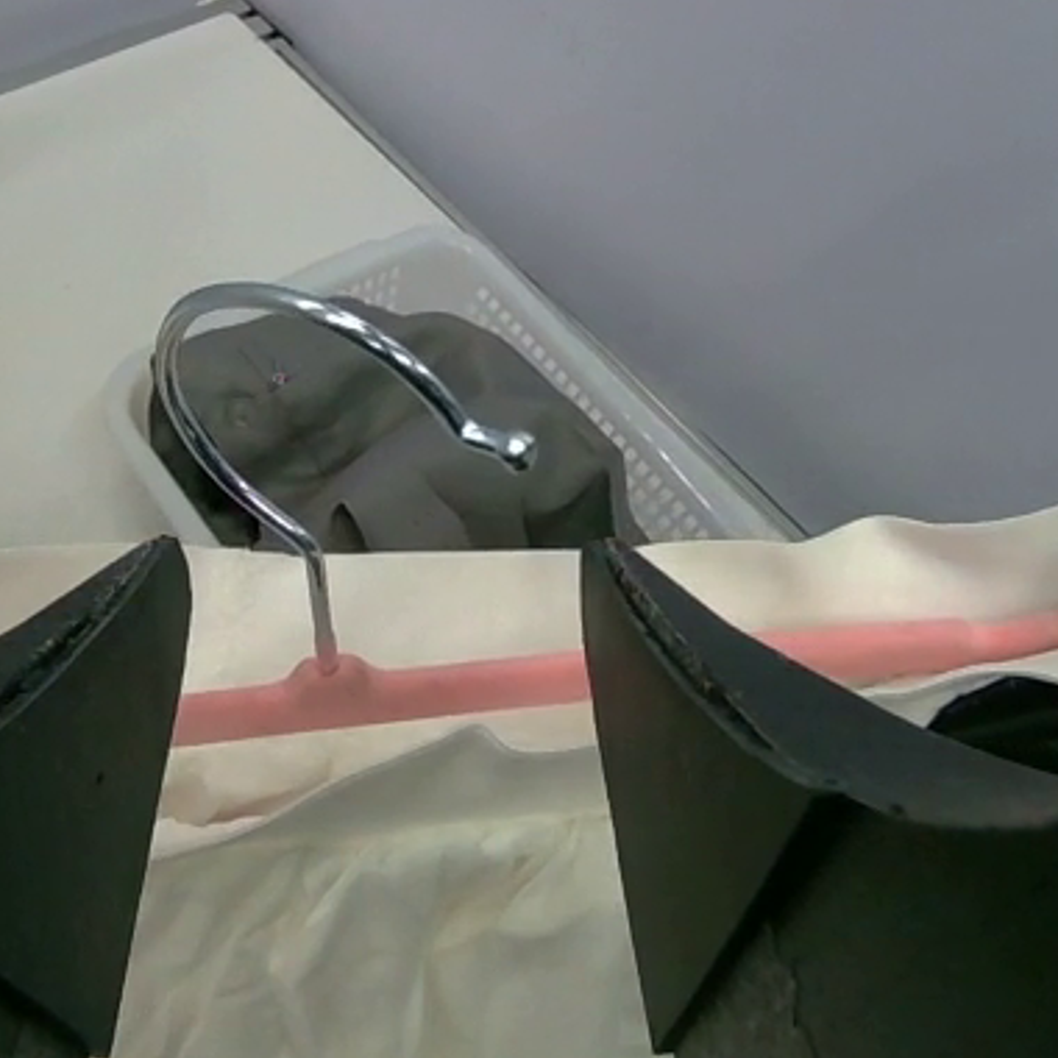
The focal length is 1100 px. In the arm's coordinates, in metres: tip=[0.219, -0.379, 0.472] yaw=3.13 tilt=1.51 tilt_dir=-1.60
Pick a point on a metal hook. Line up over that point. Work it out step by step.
Metal hook: pixel (513, 446)
Where the gripper would land: (126, 1015)
Gap right in the image ~ 0.128 m
Gap up in the image ~ 0.229 m
Image right, in the arm's axes = (cos(yaw), sin(yaw)) = (cos(3.13), sin(3.13)) = (-1.000, 0.012)
Image up, in the arm's axes = (-sin(yaw), cos(yaw)) = (-0.012, -1.000)
Move = gap right * image right + gap up * image up = 0.128 * (-1.000, 0.012) + 0.229 * (-0.012, -1.000) = (-0.131, -0.227) m
Target = tip + move = (0.219, -0.379) + (-0.131, -0.227) = (0.088, -0.606) m
Length of the move = sqrt((-0.131)**2 + (-0.227)**2) = 0.262 m
Lined up already (within 0.02 m)? 0.262 >= 0.02, so no
